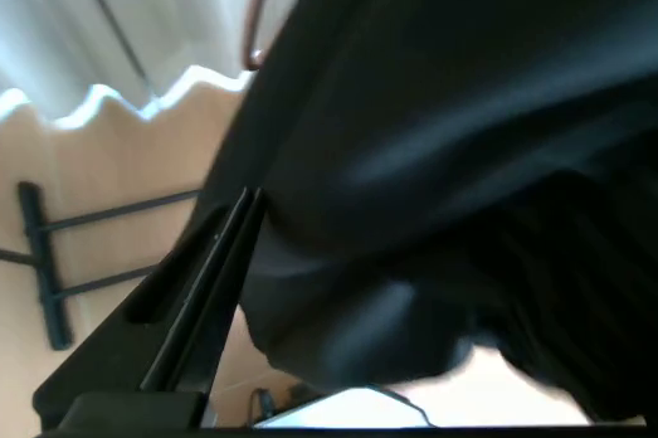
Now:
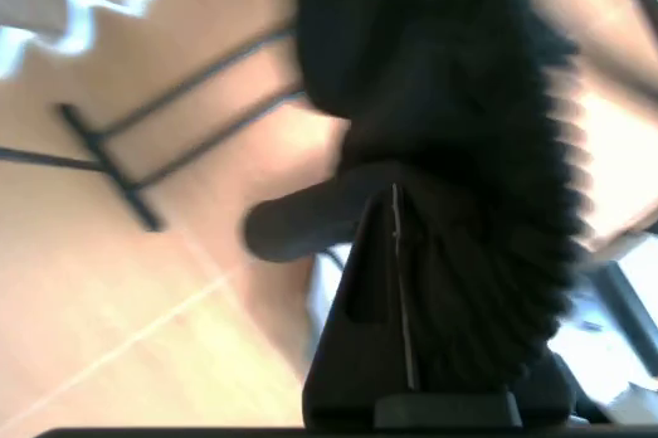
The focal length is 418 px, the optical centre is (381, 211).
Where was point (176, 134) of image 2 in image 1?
[135, 244]
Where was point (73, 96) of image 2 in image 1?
[45, 176]
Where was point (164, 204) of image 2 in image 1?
[84, 318]
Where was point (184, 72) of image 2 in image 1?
[171, 186]
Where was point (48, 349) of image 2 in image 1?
out of view
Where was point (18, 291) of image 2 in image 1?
out of view
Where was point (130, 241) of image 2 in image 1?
[20, 353]
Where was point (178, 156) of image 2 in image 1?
[126, 269]
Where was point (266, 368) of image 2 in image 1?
out of view
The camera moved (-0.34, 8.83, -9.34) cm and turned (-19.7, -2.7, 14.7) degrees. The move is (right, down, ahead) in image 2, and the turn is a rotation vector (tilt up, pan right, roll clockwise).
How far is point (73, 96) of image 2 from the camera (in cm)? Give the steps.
Match in image 1: (45, 176)
Lens distortion: small
With the camera's turn undone = (45, 176) rotated by (19.7, 2.7, -14.7) degrees = (43, 117)
Shift in x = 43 - 73 = -30 px
Pixels from centre = 43 - 381 = -338 px
Depth = (focal length * move right - pixels from centre * move ahead) / shift = (418 * (-0.34) - (-338) * (-9.34)) / (-30) = (-142.12 - 3156.92) / (-30) = -3299.04 / (-30) = 110.0 cm
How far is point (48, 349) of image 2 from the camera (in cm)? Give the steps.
Match in image 1: out of view, so can't triangulate
Depth ~ 107.8 cm
